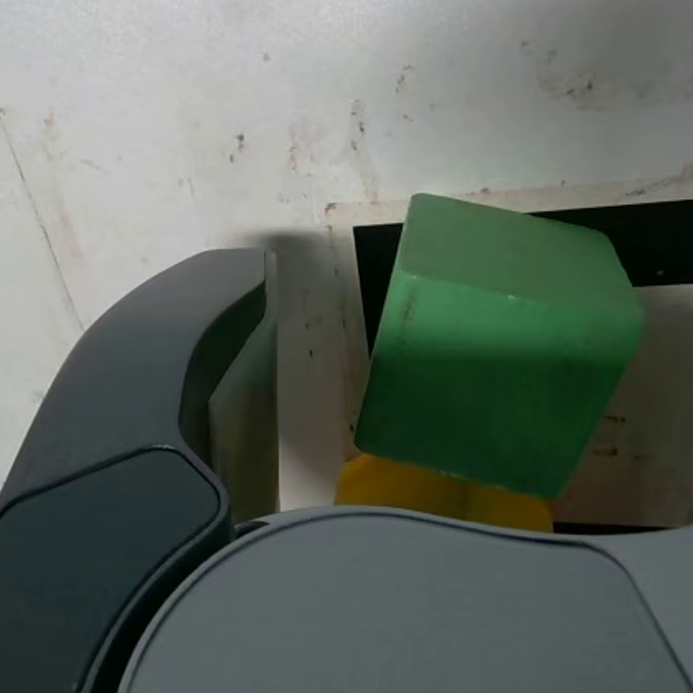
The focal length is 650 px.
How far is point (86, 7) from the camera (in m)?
0.131
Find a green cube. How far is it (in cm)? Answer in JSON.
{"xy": [495, 360], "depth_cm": 10.3}
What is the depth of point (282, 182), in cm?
14.0
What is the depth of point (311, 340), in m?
0.160
